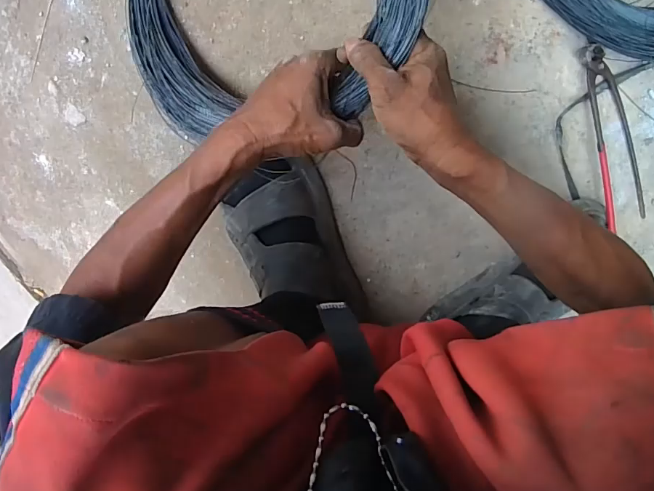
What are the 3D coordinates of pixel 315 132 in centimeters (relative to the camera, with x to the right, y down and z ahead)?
(-0.8, -7.9, 30.7)

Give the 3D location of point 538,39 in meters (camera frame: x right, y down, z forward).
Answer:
(0.207, -0.187, 0.362)

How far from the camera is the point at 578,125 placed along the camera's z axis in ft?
1.296

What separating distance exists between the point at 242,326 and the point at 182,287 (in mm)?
328

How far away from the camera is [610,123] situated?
38.7 centimetres

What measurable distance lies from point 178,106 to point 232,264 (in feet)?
0.704

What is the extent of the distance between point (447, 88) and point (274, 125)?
0.407 ft

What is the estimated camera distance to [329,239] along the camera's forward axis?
479mm

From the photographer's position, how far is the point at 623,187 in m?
0.417

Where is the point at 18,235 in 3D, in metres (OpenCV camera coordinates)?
(-0.494, 0.004, 0.601)

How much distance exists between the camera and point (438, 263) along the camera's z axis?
49.7cm

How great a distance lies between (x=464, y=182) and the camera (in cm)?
30.3

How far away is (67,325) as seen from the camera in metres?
0.240

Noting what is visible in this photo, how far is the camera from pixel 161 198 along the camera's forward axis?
0.303 metres

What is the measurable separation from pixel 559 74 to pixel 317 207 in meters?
0.282

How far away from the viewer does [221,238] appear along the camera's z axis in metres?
0.527
